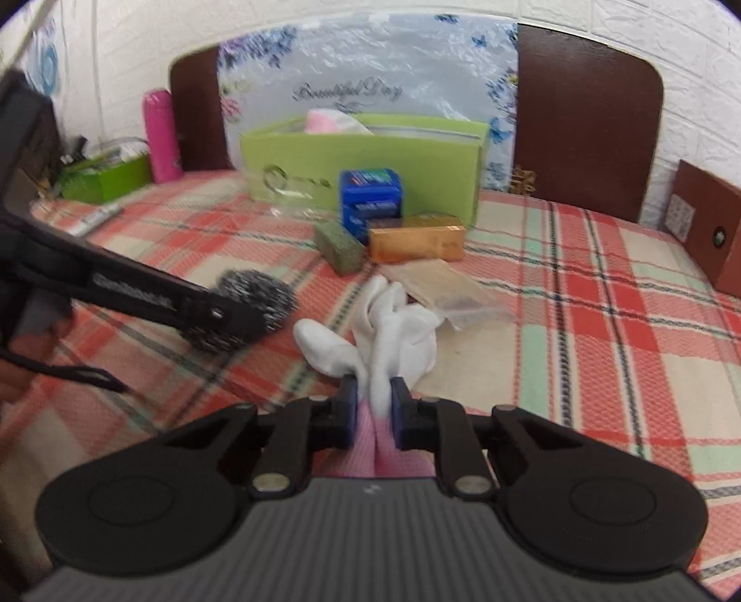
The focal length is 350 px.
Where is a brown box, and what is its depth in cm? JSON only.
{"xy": [423, 237], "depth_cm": 27.9}
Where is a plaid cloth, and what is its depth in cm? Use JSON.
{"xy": [618, 343], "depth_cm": 20.5}
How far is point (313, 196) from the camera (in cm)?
37.5
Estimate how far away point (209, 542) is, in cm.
3.9
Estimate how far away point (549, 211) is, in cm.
36.7
